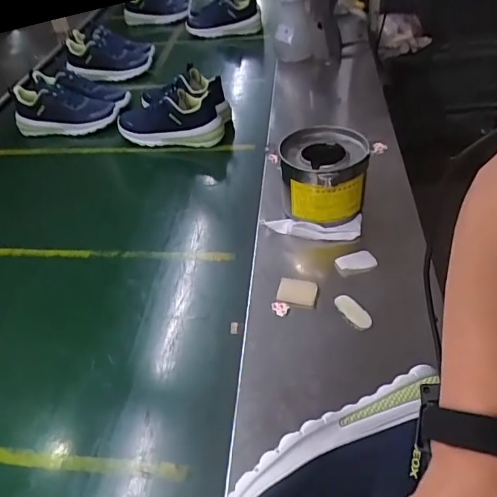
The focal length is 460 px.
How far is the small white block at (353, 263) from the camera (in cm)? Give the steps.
Opposite edges: (336, 269), (375, 257)
Real span across the view ≈ 6.1 cm
Apparent span = √((375 - 336)² + (269 - 257)²) = 41 px
Depth = focal length × real span / apparent span = 460 × 6.1 / 41 = 68.4 cm
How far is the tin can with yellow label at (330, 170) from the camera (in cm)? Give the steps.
Opposite edges: (325, 125), (325, 226)
Real span across the view ≈ 16.5 cm
Apparent span = 226 - 125 = 101 px
Depth = focal length × real span / apparent span = 460 × 16.5 / 101 = 75.1 cm
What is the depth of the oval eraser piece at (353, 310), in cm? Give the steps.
Opposite edges: (337, 296), (369, 328)
Real span across the view ≈ 6.2 cm
Apparent span = √((369 - 337)² + (328 - 296)²) = 45 px
Depth = focal length × real span / apparent span = 460 × 6.2 / 45 = 63.4 cm
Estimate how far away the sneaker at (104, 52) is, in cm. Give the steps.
Opposite edges: (66, 52), (153, 61)
Real span across the view ≈ 26.0 cm
Apparent span = √((153 - 66)² + (61 - 52)²) = 87 px
Depth = focal length × real span / apparent span = 460 × 26.0 / 87 = 137.5 cm
